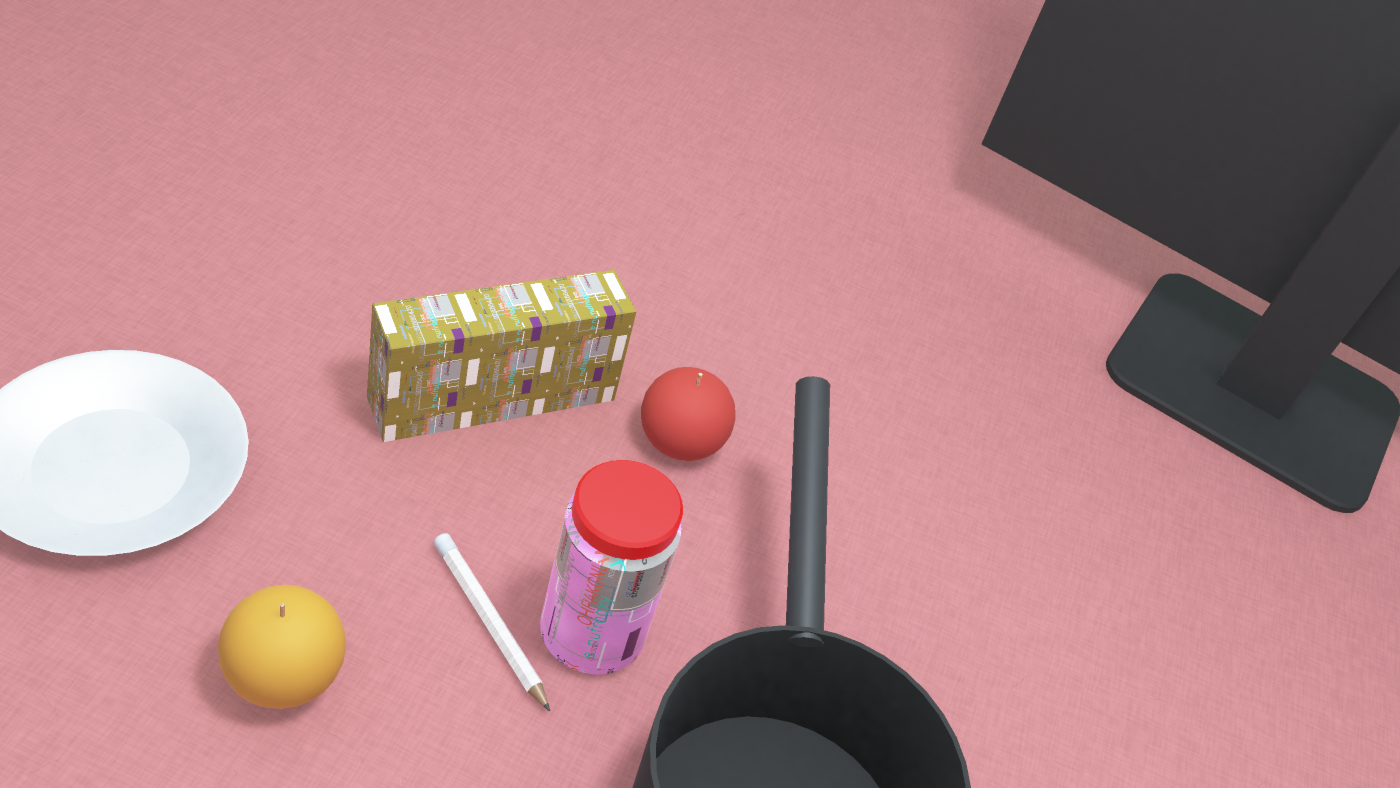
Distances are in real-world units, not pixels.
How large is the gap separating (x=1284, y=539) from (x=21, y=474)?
860mm

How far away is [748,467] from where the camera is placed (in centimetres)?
97.6

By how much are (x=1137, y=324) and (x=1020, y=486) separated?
0.224 meters

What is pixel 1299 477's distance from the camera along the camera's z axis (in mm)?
1074

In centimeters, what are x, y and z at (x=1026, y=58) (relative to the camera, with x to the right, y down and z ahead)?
(25.2, -25.9, 109.0)

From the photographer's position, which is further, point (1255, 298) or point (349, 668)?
point (1255, 298)

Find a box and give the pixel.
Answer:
[496, 353]

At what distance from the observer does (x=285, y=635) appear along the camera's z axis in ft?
2.453

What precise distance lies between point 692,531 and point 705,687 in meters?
0.157

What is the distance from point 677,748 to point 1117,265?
63.5 cm

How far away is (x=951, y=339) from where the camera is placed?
1.110 metres

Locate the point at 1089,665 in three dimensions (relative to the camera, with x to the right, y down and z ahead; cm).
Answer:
(25.5, 17.8, 92.4)

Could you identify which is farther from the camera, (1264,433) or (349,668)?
(1264,433)

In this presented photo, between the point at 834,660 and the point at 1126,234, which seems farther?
the point at 1126,234

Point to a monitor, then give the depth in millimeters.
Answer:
(1246,196), 1054 millimeters

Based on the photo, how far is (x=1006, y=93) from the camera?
1115mm

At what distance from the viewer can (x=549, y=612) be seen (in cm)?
82.2

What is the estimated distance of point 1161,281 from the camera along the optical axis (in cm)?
120.2

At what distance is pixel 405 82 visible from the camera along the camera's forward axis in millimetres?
1181
